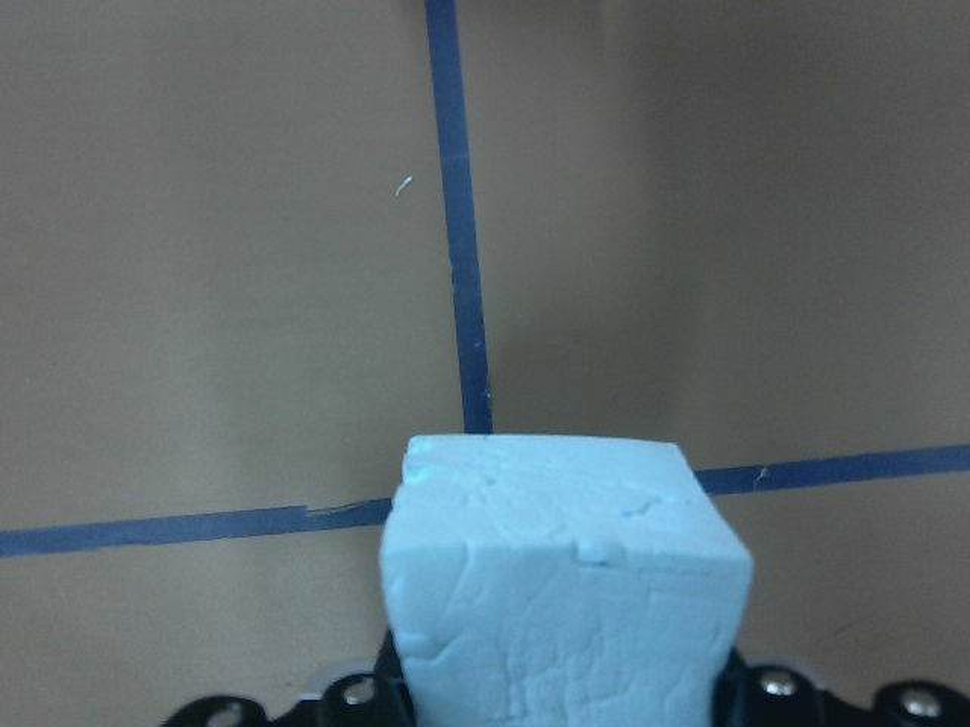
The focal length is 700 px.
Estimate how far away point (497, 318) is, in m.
0.246
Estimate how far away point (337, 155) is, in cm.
23.8
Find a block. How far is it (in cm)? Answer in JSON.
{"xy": [567, 576], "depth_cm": 11.9}
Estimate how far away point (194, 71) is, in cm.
23.4
